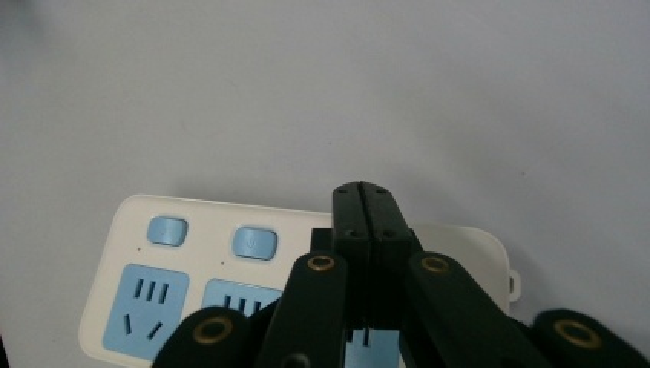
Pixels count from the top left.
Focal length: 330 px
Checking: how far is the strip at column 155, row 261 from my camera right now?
approximately 0.140 meters

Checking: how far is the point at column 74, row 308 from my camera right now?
approximately 0.179 meters

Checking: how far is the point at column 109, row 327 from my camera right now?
approximately 0.136 meters

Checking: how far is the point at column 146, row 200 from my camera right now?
approximately 0.152 meters

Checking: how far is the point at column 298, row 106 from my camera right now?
approximately 0.180 meters

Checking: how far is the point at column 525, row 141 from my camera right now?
approximately 0.145 meters

